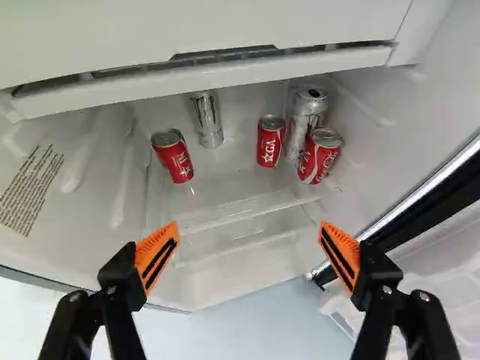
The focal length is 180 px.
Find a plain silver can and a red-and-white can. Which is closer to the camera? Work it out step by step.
Plain silver can: pixel (208, 121), depth ≈ 39.4 cm
Red-and-white can: pixel (320, 157), depth ≈ 32.2 cm
Depths: 32.2 < 39.4
Answer: red-and-white can
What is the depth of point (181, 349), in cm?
50.7
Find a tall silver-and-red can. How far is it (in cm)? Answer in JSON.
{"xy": [307, 119], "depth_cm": 32.7}
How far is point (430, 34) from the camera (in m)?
0.17
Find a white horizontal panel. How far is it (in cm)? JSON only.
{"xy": [226, 79], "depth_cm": 15.7}
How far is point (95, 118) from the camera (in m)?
0.25
